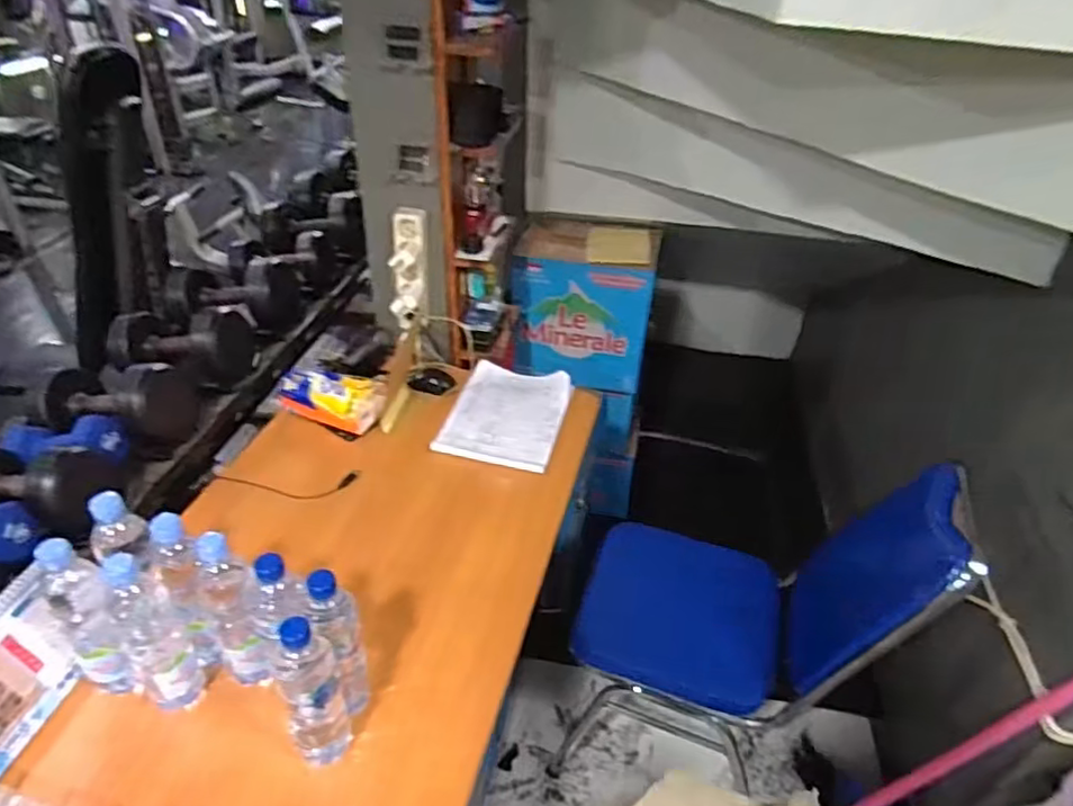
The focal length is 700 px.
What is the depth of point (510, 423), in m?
1.439
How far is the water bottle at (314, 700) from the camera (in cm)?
79.0
